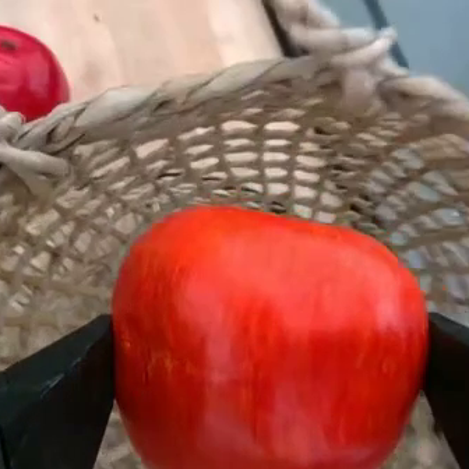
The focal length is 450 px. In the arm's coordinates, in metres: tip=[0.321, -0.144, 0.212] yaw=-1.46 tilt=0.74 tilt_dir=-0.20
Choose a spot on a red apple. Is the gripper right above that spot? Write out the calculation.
Red apple: pixel (268, 351)
Going straight down, the gripper lands at: (264, 330)
Offset right in the image ≈ -0.009 m
Offset up in the image ≈ -0.009 m
Image right, in the arm's axes = (cos(yaw), sin(yaw)) = (cos(-1.46), sin(-1.46)) = (0.111, -0.994)
Image up, in the arm's axes = (-sin(yaw), cos(yaw)) = (0.994, 0.111)
Move = offset right · image right + offset up · image up = -0.009 · (0.111, -0.994) + (-0.009) · (0.994, 0.111) = (-0.010, 0.008) m
New position = tip + move = (0.321, -0.144) + (-0.010, 0.008) = (0.311, -0.136) m
Length of the move = √((-0.010)² + 0.008²) = 0.013 m
Lined up (within 0.02 m)? 0.013 < 0.02, so yes
